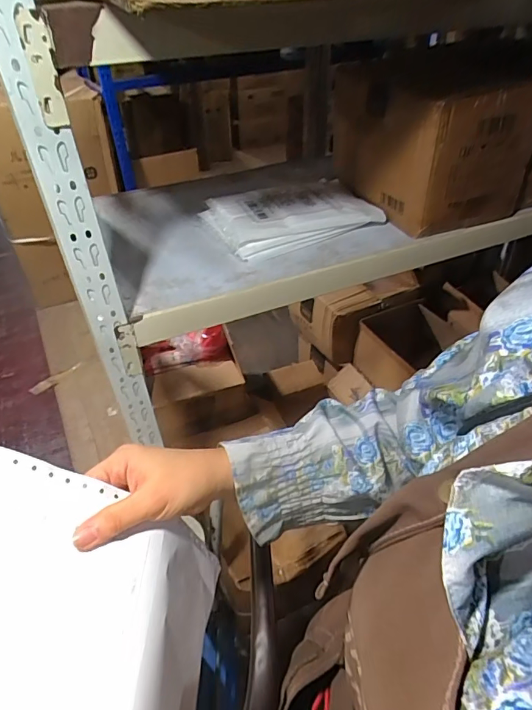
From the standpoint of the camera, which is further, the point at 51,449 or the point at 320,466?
the point at 51,449

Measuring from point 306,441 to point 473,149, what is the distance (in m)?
0.617

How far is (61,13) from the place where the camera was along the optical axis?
435mm

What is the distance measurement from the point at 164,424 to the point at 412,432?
112.9 centimetres

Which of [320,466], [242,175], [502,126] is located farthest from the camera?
[242,175]

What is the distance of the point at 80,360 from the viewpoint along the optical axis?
219.8 centimetres

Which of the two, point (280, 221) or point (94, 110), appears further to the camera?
point (94, 110)

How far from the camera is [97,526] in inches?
12.74

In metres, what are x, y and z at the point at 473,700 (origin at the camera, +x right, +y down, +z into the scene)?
(0.077, 0.129, 0.173)

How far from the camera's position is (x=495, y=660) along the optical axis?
0.169 meters

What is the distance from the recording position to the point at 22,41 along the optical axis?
44.1 cm

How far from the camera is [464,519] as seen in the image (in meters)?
0.182

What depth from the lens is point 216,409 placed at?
144.7 cm

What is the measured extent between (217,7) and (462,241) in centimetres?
61.2

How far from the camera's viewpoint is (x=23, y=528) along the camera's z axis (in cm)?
30.7

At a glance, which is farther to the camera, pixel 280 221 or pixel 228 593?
pixel 228 593

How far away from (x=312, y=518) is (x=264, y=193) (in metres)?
0.687

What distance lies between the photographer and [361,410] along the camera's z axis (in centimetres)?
42.3

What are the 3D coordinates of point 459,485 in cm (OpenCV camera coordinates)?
(7.9, 5.3, 19.0)

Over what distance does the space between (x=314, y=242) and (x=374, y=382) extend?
0.893m

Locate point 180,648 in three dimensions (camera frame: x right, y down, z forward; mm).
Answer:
(-66, 224, 351)

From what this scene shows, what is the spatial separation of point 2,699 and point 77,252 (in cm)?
46.2

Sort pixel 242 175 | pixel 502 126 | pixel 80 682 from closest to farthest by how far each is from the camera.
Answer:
pixel 80 682
pixel 502 126
pixel 242 175
